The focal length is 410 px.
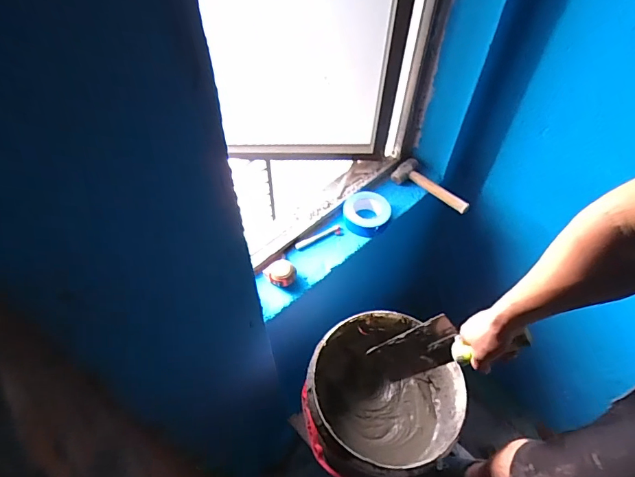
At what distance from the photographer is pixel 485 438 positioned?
5.671 ft

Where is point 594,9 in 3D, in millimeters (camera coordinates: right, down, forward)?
(630, -519, 933)

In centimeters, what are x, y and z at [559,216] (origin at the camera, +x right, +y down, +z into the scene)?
(70.6, -6.5, 119.7)

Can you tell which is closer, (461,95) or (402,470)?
(402,470)

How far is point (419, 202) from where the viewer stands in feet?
4.055

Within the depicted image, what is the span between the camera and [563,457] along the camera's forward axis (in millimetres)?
579

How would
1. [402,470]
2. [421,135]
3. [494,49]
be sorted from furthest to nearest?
[421,135] > [494,49] > [402,470]

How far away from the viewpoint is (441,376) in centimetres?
95.3

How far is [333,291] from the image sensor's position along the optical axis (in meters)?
1.096

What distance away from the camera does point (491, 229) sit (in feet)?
3.991

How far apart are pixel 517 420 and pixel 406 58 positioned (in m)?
1.472

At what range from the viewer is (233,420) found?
107.3cm

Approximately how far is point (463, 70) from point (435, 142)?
212 mm

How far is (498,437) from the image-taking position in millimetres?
1728

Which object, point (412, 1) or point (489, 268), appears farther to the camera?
point (489, 268)

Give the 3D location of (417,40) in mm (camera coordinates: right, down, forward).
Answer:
(269, -531, 1101)

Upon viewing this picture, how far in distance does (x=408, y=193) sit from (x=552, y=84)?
1.508 feet

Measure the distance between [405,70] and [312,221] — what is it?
19.78 inches

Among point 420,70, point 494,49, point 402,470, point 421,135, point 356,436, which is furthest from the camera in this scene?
point 421,135

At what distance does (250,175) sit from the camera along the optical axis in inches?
79.34

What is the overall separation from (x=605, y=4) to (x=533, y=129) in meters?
0.304
